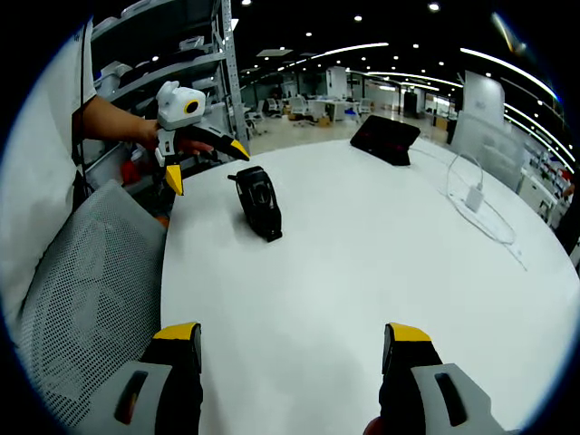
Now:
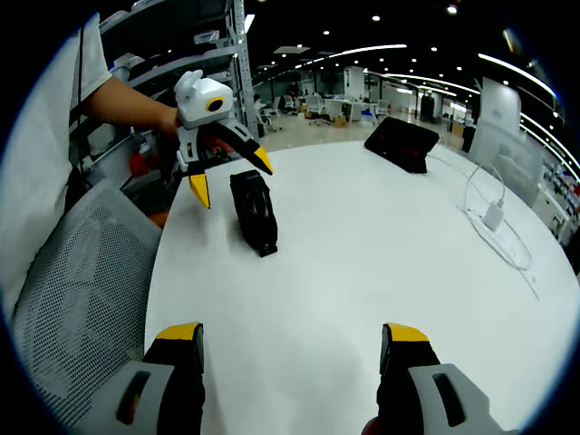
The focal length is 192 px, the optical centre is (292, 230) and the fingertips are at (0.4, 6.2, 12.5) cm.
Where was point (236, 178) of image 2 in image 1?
[242, 174]
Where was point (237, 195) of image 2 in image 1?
[244, 188]
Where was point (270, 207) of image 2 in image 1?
[274, 197]
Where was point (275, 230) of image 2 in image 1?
[279, 218]
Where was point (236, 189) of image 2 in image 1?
[241, 182]
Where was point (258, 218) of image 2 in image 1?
[263, 208]
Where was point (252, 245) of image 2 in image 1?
[257, 233]
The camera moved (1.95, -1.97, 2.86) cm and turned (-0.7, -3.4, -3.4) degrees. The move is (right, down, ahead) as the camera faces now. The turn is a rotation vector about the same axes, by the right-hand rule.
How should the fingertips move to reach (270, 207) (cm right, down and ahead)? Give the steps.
In image 1: (274, 197)
Lens distortion: small
With the camera's turn undone = (274, 197) rotated by (0.7, 3.4, 3.4) degrees = (287, 194)
Shift in x = 287 - 270 = 17 px
Pixels from centre = 287 - 292 = -5 px
Depth = (focal length * move right - pixels from centre * move ahead) / shift = (192 * 1.95 - (-5) * 2.86) / 17 = (374.4 - (-14.3)) / 17 = 388.7 / 17 = 22.9 cm
Right of the camera = (x - centre x) * depth / focal length = (270 - 292) * 22.9 / 192 = -2.6 cm
Down from the camera = (y - centre y) * depth / focal length = (207 - 230) * 22.9 / 192 = -2.7 cm
From the fingertips = (right, down, depth) - fingertips = (-2.6, -2.7, 22.9) - (0.4, 6.2, 12.5) = (-3.0, -8.9, 10.4) cm
Between the fingers? no
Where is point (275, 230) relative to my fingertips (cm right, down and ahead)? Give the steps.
In image 1: (279, 218)
Lens distortion: small
With the camera's turn undone = (279, 218) rotated by (0.7, 3.4, 3.4) degrees = (291, 215)
Shift in x = 291 - 275 = 16 px
Pixels from centre = 291 - 292 = -1 px
Depth = (focal length * move right - pixels from centre * move ahead) / shift = (192 * 1.95 - (-1) * 2.86) / 16 = (374.4 - (-2.86)) / 16 = 377.26 / 16 = 23.6 cm
Right of the camera = (x - centre x) * depth / focal length = (275 - 292) * 23.6 / 192 = -2.1 cm
Down from the camera = (y - centre y) * depth / focal length = (230 - 230) * 23.6 / 192 = 0.0 cm
From the fingertips = (right, down, depth) - fingertips = (-2.1, 0.0, 23.6) - (0.4, 6.2, 12.5) = (-2.5, -6.2, 11.1) cm
Between the fingers? no
